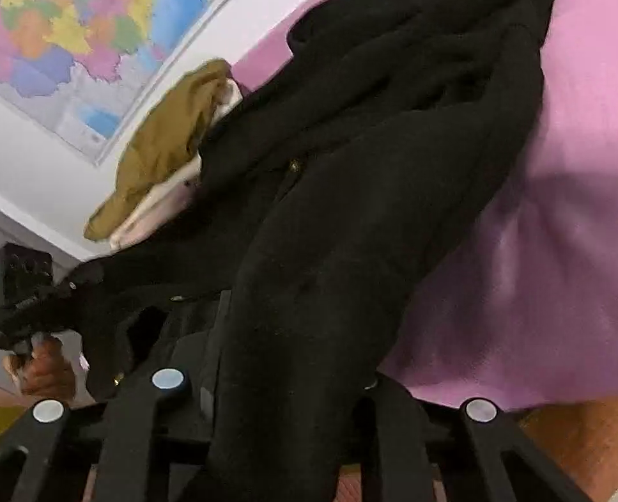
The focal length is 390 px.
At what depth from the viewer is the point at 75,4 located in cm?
50.2

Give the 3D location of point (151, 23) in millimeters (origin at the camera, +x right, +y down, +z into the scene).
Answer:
(-261, -383, 550)

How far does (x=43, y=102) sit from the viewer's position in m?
0.725

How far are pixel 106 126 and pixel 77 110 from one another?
81 millimetres

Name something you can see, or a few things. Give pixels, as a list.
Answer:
- black coat (386, 126)

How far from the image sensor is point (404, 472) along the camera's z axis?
0.059 meters

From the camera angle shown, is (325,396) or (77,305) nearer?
(325,396)

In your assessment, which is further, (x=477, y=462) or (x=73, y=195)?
(x=73, y=195)

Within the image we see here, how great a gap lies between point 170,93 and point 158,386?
0.634 m

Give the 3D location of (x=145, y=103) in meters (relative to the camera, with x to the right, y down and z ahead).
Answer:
(-0.334, -0.300, 0.720)

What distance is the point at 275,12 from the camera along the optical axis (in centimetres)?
52.6

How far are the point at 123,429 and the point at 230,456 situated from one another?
21 mm

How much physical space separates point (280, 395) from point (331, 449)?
0.051ft

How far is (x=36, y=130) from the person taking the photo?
2.664 feet

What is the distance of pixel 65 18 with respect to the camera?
1.728 feet

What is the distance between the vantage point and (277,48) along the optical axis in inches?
22.24

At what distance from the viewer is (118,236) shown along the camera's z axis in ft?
2.007

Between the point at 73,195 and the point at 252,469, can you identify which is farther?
the point at 73,195
